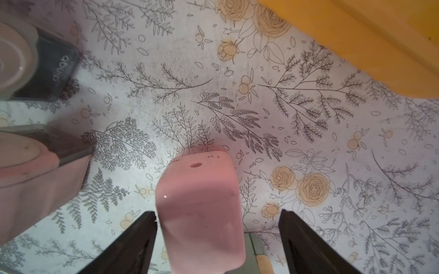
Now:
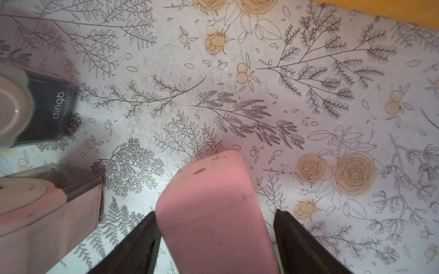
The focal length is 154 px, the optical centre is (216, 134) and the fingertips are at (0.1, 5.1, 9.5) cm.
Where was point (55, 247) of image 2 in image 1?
[40, 207]
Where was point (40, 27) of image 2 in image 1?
out of view
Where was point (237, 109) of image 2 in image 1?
[234, 115]
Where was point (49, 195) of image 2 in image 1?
[43, 157]
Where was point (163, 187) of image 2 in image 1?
[152, 169]
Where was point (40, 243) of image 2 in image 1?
[28, 201]
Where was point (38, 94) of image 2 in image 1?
[43, 54]
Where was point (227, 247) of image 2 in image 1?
[208, 231]
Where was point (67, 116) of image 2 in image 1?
[65, 80]
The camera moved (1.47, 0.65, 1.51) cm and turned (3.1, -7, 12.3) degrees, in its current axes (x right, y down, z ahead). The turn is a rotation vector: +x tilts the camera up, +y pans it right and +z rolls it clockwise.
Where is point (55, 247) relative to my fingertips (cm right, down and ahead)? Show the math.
Same point in image 1: (40, 207)
Lens distortion: small
Without the rotation = (40, 207) rotated by (-3.1, 7, -12.3) degrees = (91, 240)
Disparity in x = 91 − 55 = 36 px
Pixels from centre = 91 − 216 = -125 px
Depth = (focal length × move right − pixels from centre × move ahead) / disparity = (154 × 1.47 − (-125) × 1.51) / 36 = (226.38 − (-188.75)) / 36 = 415.13 / 36 = 11.5 cm
Right of the camera ≈ -12.0 cm
Down from the camera ≈ 7.9 cm
Offset = (right, down, depth) − fingertips = (-12.0, 7.9, 11.5) − (0.1, 5.1, 9.5) = (-12.1, 2.8, 2.0) cm
Is that point where the fingertips would close? no
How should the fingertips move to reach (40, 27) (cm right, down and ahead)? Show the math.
Same point in image 1: out of view, so can't triangulate
Depth by eye ≈ 14.9 cm
Right of the camera ≈ -17.1 cm
Down from the camera ≈ -9.6 cm
Offset = (right, down, depth) − fingertips = (-17.1, -9.6, 14.9) − (0.1, 5.1, 9.5) = (-17.2, -14.7, 5.4) cm
Is that point where the fingertips would close? no
